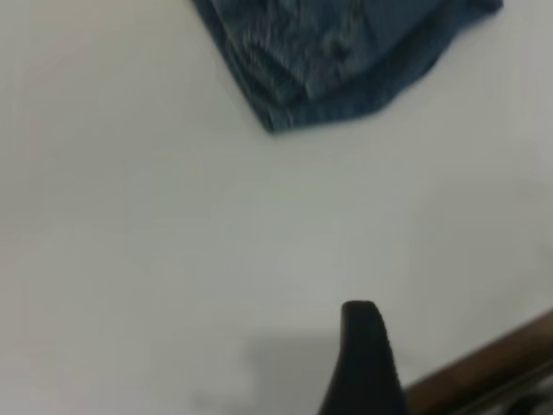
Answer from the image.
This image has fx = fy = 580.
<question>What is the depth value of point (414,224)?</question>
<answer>56 centimeters.</answer>
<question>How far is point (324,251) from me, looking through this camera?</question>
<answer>56 centimeters.</answer>
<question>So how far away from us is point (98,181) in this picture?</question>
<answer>55 centimeters.</answer>
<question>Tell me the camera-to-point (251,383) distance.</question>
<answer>54 centimeters.</answer>
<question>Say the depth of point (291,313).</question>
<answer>55 centimeters.</answer>
